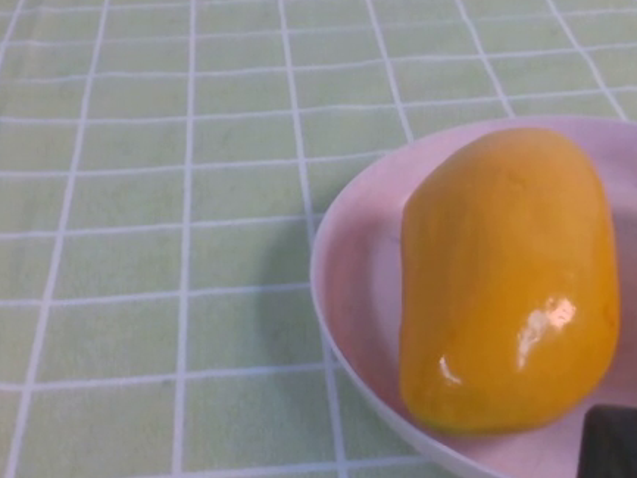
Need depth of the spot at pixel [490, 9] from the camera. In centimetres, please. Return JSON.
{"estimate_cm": 49.4}
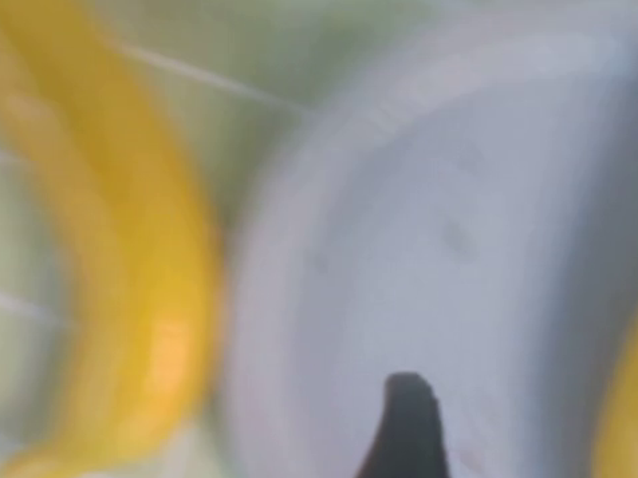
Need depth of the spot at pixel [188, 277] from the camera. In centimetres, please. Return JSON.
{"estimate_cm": 20.2}
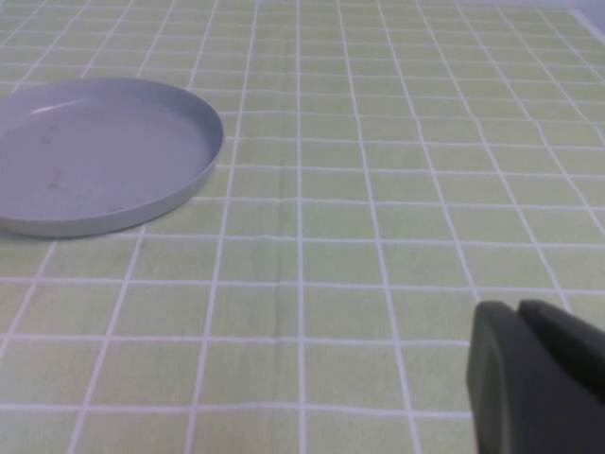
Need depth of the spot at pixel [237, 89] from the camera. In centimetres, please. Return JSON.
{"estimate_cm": 51.4}
